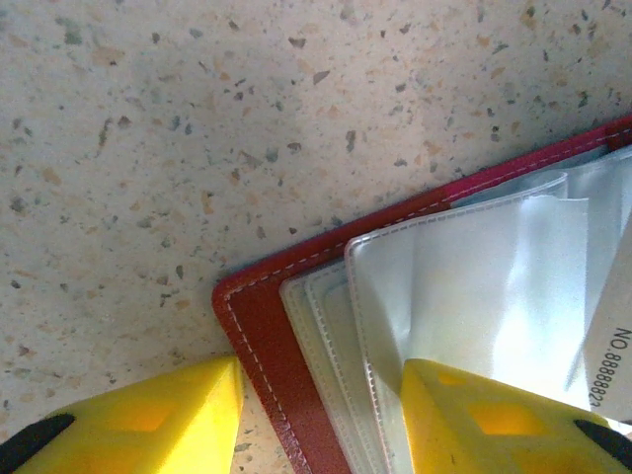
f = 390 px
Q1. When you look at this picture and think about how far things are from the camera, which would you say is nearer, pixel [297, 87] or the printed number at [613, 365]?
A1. Pixel [297, 87] is closer to the camera.

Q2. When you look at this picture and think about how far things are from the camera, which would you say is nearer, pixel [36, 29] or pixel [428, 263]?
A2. Pixel [36, 29] is closer to the camera.

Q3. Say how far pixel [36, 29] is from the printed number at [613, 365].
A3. Straight line: 0.154 m.

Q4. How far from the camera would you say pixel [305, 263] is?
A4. About 0.086 m from the camera.

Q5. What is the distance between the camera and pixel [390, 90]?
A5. It's roughly 0.081 m from the lens.

